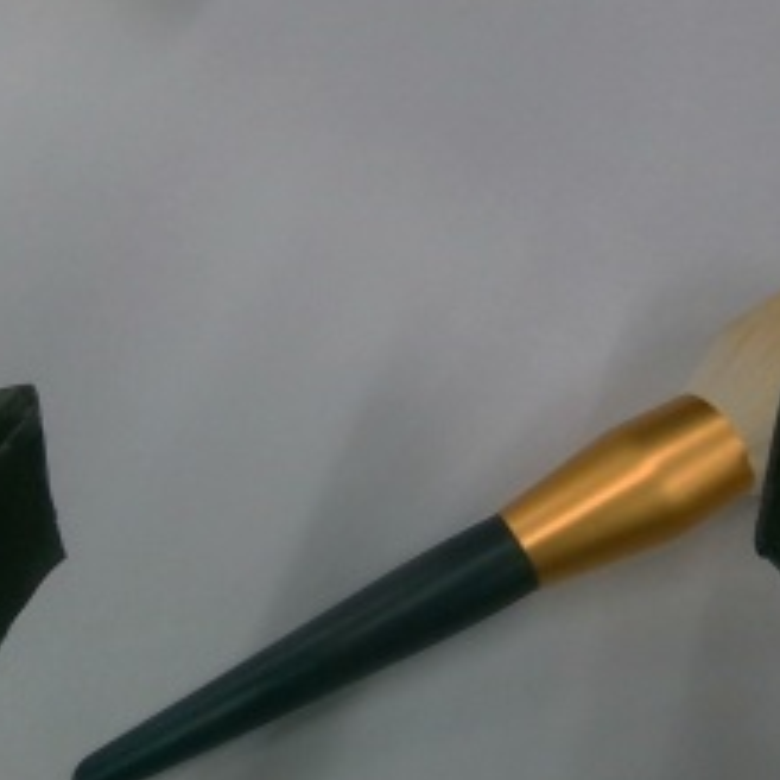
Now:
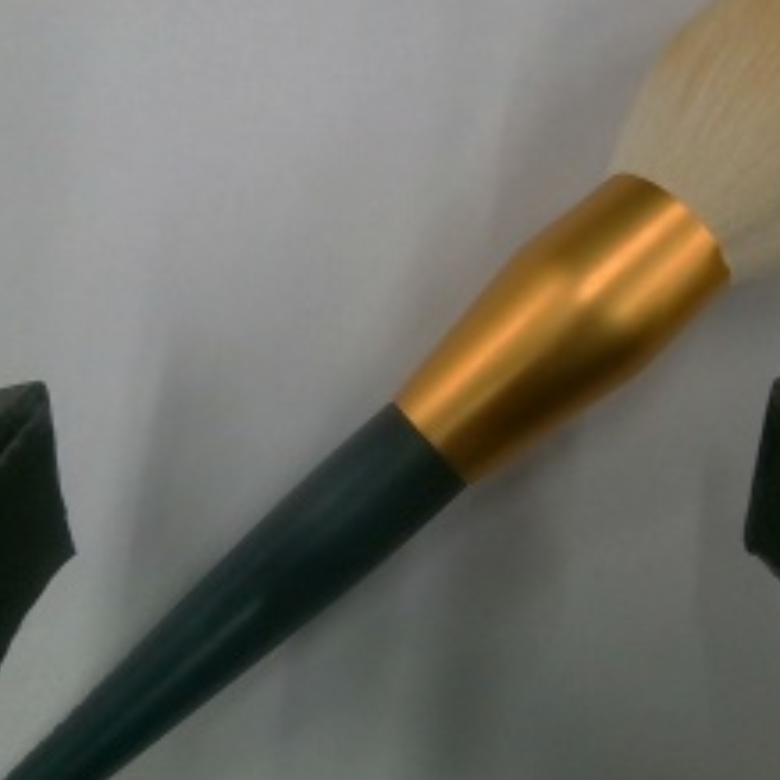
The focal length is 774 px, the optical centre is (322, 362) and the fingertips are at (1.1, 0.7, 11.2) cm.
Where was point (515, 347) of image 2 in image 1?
[594, 490]
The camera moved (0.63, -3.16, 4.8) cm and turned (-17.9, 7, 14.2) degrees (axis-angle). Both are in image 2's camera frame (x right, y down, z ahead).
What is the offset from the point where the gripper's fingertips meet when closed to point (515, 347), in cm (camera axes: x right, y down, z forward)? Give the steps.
In image 1: (594, 490)
Lens distortion: small
Without the rotation = (594, 490) rotated by (17.9, -7, -14.2) degrees = (487, 190)
Shift in y = 190 - 347 = -157 px
Pixels from centre = 190 - 362 = -172 px
Depth = (focal length · move down - pixels from centre · move ahead) / shift = (774 · (-3.16) - (-172) · 4.8) / (-157) = (-2445.84 - (-825.6)) / (-157) = -1620.24 / (-157) = 10.3 cm
Right of the camera = (x - centre x) · depth / focal length = (515 - 322) · 10.3 / 774 = 2.6 cm
Down from the camera = (y - centre y) · depth / focal length = (347 - 362) · 10.3 / 774 = -0.2 cm
Offset = (right, down, depth) - fingertips = (2.6, -0.2, 10.3) - (1.1, 0.7, 11.2) = (1.5, -0.9, -0.9) cm
Is that point where the fingertips would close? maybe
